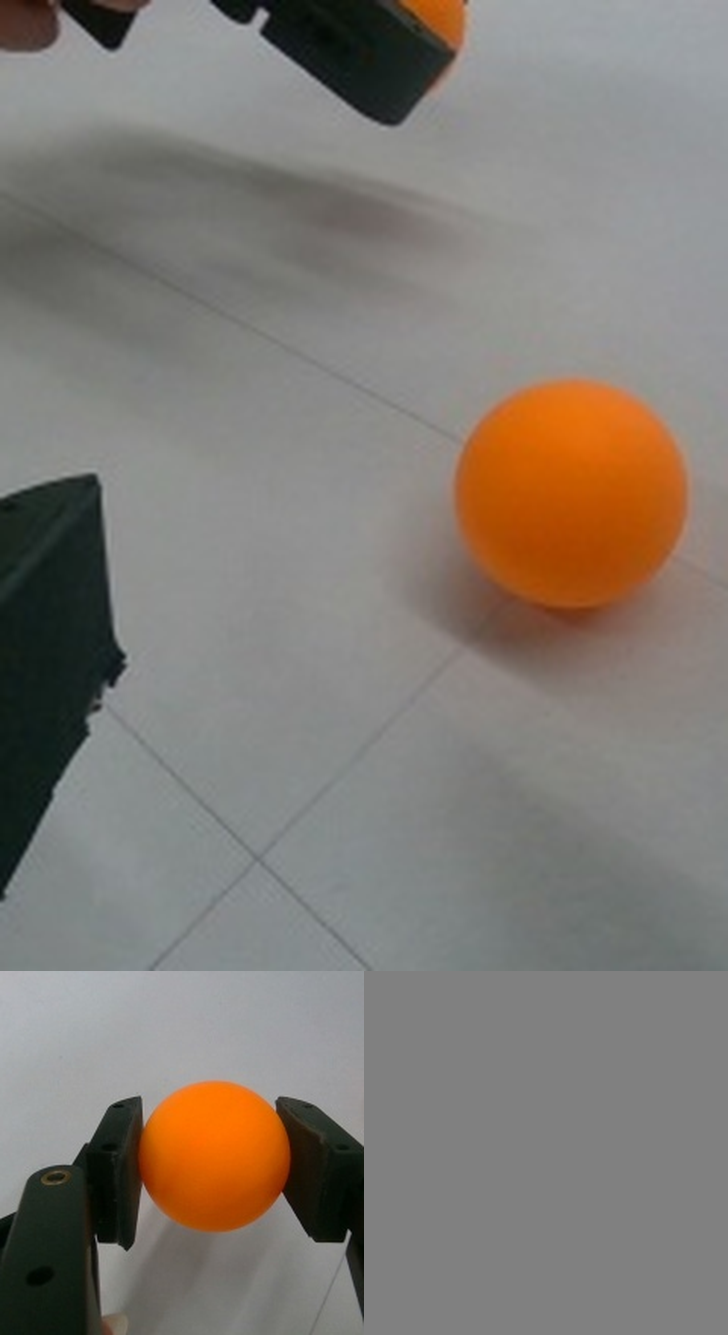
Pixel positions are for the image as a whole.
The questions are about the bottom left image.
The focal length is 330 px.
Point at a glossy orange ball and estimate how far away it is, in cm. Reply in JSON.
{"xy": [213, 1153], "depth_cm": 7.7}
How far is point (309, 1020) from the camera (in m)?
0.191
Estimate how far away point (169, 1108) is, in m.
0.087
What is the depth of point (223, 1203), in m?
0.078
